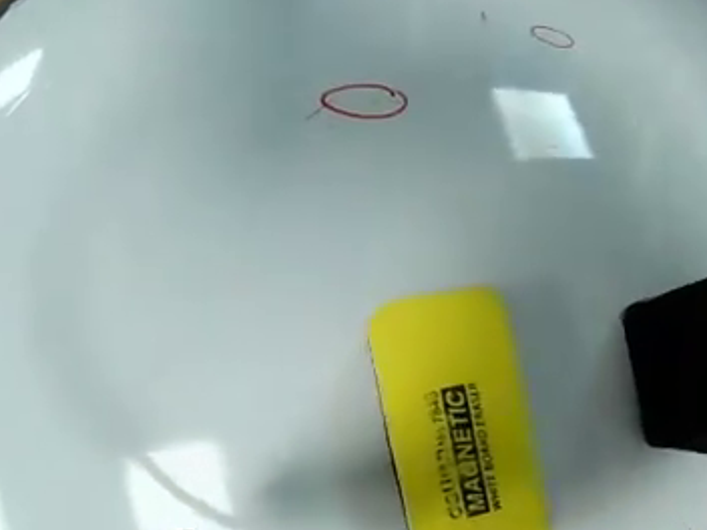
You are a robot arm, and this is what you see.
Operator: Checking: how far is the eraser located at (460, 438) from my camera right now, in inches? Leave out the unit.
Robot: 5.0
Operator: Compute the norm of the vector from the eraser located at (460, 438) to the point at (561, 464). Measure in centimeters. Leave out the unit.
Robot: 6.1
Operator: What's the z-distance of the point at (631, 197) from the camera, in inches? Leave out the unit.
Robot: 7.6
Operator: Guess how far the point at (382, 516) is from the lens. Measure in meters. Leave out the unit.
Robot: 0.142
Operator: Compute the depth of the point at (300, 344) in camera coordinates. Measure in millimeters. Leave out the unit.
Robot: 165
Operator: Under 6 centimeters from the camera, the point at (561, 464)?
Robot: no
